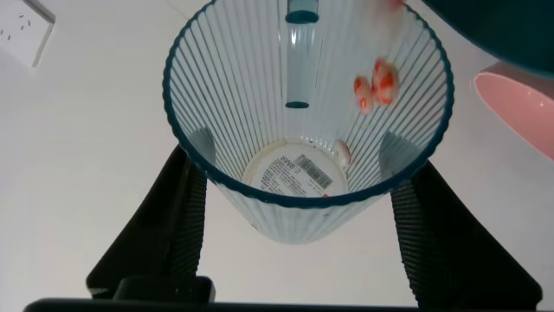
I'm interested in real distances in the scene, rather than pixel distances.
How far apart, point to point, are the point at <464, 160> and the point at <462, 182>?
roughly 2.8 centimetres
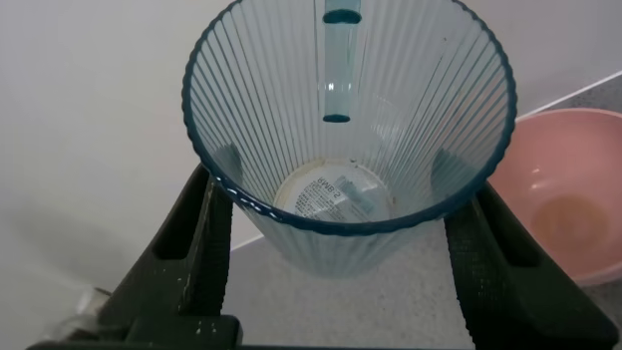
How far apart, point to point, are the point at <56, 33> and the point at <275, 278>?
roughly 48.5 centimetres
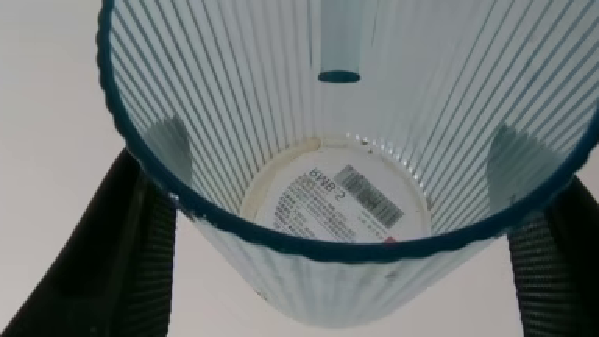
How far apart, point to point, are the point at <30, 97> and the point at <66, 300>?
roughly 36.0 centimetres
